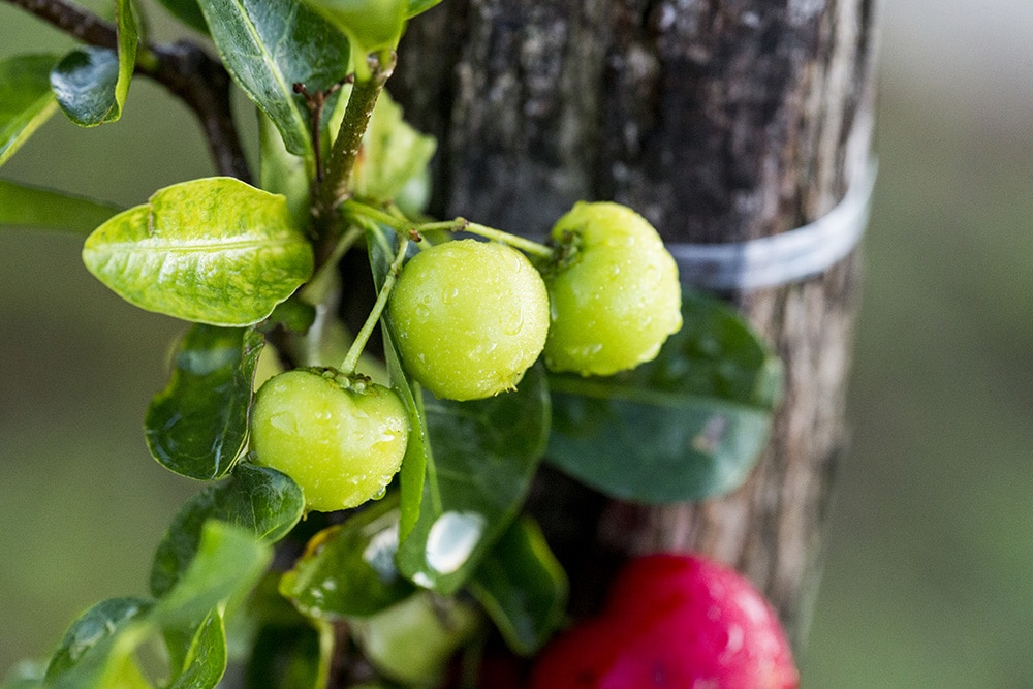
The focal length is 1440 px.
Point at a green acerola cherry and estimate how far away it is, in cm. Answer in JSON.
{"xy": [611, 290], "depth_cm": 15.9}
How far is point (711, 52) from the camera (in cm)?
20.3
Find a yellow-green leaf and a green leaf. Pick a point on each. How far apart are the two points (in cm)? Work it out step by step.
Yellow-green leaf: at (202, 253), depth ~ 15.4 cm
Green leaf: at (403, 387), depth ~ 15.1 cm
Difference across the image ~ 2.6 cm
Depth difference = 15.4 - 15.1 = 0.3 cm
Total distance = sqrt(difference across the image**2 + depth difference**2) = sqrt(2.6**2 + 0.3**2) = 2.6 cm
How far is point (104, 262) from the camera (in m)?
0.147
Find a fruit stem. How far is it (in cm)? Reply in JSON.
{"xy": [450, 228], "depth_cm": 15.6}
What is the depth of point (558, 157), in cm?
21.2
